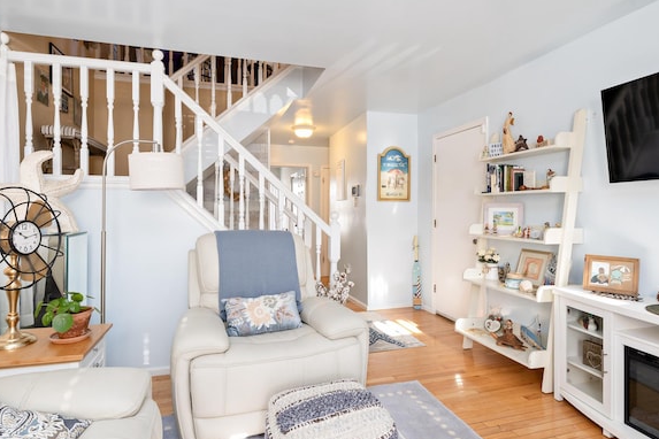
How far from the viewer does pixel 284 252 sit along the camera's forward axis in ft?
8.57

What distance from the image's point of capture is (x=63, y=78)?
14.2 feet

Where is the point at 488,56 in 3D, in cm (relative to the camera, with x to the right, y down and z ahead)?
(124, -127, 308)

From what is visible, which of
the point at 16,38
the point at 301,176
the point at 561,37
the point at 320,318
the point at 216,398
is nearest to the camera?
the point at 216,398

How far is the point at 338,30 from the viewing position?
2.66m

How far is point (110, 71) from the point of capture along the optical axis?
9.31 ft

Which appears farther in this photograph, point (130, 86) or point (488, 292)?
point (130, 86)

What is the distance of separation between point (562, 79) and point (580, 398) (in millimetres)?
2149

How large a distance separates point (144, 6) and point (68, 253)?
1.53 metres

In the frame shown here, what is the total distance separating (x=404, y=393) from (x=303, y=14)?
97.5 inches

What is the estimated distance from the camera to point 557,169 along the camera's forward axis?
2.89m

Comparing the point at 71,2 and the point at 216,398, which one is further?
the point at 71,2

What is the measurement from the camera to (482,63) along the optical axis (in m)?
3.21

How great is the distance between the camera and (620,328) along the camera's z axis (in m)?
2.04

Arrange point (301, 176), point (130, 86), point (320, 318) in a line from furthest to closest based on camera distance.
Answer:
point (301, 176), point (130, 86), point (320, 318)

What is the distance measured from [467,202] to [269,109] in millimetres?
2234

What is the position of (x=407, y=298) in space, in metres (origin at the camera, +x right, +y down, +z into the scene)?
(0.97, 0.98, 4.85)

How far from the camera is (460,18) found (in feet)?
8.15

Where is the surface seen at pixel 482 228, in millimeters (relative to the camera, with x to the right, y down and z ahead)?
(1312, 75, 3363)

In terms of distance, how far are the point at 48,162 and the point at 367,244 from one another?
336 cm

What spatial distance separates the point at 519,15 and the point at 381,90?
5.23 ft

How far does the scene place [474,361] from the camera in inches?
122
